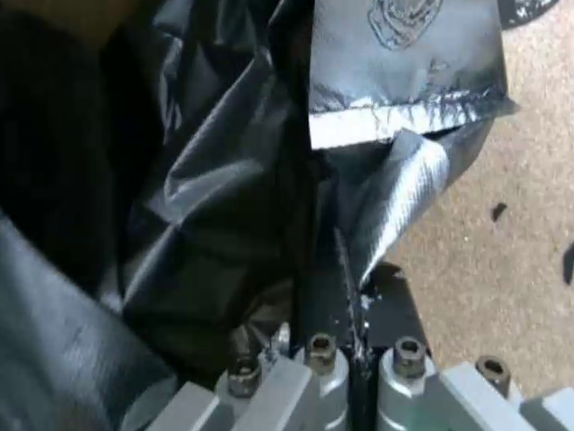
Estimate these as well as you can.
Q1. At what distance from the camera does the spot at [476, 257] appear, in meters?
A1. 0.336

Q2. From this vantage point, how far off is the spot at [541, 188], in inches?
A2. 13.0

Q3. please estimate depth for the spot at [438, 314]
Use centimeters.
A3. 33.3

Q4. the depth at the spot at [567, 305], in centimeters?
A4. 29.9

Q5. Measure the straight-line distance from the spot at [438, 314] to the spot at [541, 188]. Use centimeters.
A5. 12.4

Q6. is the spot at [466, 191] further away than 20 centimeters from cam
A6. yes

